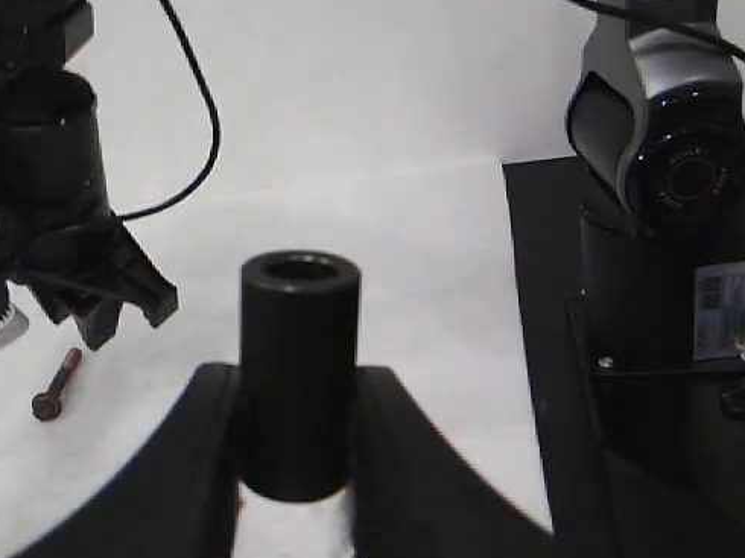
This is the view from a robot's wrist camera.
The Euclidean distance from the upright black sleeve at (300, 320) to the bolt at (58, 385) measures 46.0cm.
The true width of the upright black sleeve is 1.7cm.
The span of the upright black sleeve along its longest direction is 3.6cm.
Measured from the camera, the upright black sleeve is 10.2cm away.
Along the camera's viewing axis, the bolt is 52.2cm out.
